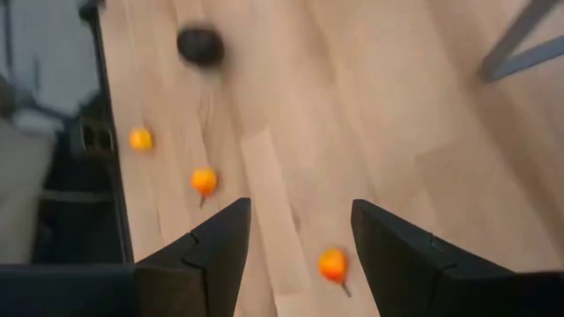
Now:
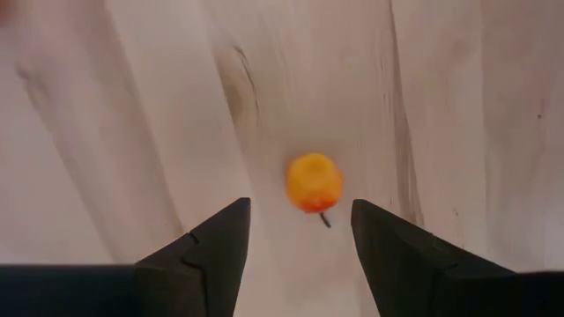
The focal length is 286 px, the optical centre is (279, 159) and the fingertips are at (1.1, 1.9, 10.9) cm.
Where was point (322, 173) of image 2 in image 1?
[336, 257]
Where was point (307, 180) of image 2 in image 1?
[327, 261]
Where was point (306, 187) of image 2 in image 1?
[328, 265]
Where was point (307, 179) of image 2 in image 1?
[328, 260]
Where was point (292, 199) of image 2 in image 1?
[322, 272]
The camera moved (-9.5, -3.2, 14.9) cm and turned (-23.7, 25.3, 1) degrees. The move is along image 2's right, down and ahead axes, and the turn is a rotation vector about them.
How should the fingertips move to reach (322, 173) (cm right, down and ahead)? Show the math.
In image 1: (336, 257)
Lens distortion: small
Without the rotation = (336, 257) rotated by (23.7, -25.3, -1) degrees = (207, 134)
Parallax in x = 207 − 322 = -115 px
Pixels from centre = 207 − 279 = -72 px
Depth = (focal length × move right − pixels from centre × move ahead) / parallax = (286 × (-9.5) − (-72) × 14.9) / (-115) = (-2717 − (-1072.8)) / (-115) = -1644.2 / (-115) = 14.3 cm
Right of the camera = (x − centre x) × depth / focal length = (322 − 279) × 14.3 / 286 = 2.1 cm
Down from the camera = (y − centre y) × depth / focal length = (173 − 159) × 14.3 / 286 = 0.7 cm
Offset = (right, down, depth) − fingertips = (2.1, 0.7, 14.3) − (1.1, 1.9, 10.9) = (1.0, -1.2, 3.4) cm
Between the fingers? no
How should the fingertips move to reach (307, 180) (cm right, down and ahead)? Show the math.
In image 1: (327, 261)
Lens distortion: small
Without the rotation = (327, 261) rotated by (23.7, -25.3, -1) degrees = (198, 138)
Parallax in x = 198 − 307 = -109 px
Pixels from centre = 198 − 279 = -81 px
Depth = (focal length × move right − pixels from centre × move ahead) / parallax = (286 × (-9.5) − (-81) × 14.9) / (-109) = (-2717 − (-1206.9)) / (-109) = -1510.1 / (-109) = 13.9 cm
Right of the camera = (x − centre x) × depth / focal length = (307 − 279) × 13.9 / 286 = 1.4 cm
Down from the camera = (y − centre y) × depth / focal length = (180 − 159) × 13.9 / 286 = 1.0 cm
Offset = (right, down, depth) − fingertips = (1.4, 1.0, 13.9) − (1.1, 1.9, 10.9) = (0.3, -0.9, 3.0) cm
Between the fingers? no
